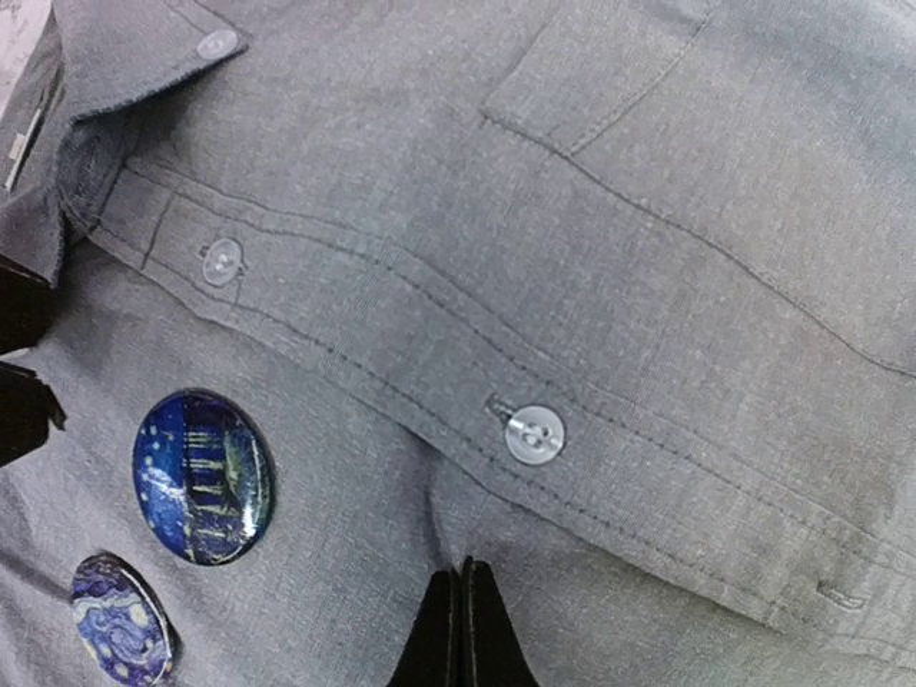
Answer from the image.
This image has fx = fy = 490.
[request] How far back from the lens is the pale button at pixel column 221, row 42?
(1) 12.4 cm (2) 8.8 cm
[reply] 1
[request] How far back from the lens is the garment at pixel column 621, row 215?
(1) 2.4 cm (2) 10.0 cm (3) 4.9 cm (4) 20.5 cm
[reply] 2
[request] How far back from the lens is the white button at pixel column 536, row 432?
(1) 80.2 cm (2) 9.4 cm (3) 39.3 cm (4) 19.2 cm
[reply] 2
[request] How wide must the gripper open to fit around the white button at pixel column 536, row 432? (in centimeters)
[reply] 1.2 cm
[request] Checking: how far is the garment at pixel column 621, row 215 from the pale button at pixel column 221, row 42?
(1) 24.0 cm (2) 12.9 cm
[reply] 2
